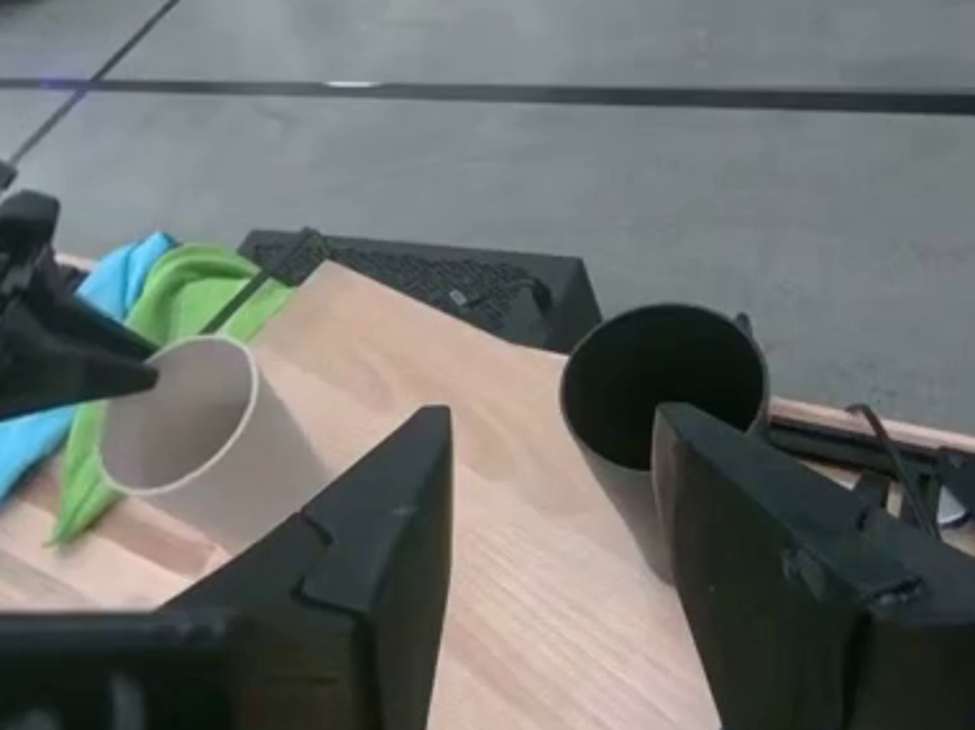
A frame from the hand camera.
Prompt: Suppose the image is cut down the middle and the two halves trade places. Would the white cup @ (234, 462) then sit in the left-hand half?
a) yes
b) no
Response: b

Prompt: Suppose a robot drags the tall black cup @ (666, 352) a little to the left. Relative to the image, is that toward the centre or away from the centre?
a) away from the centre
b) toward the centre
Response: b

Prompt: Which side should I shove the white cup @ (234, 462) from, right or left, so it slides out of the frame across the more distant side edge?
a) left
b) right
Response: a

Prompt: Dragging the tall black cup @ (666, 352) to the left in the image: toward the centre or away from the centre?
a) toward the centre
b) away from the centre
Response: a

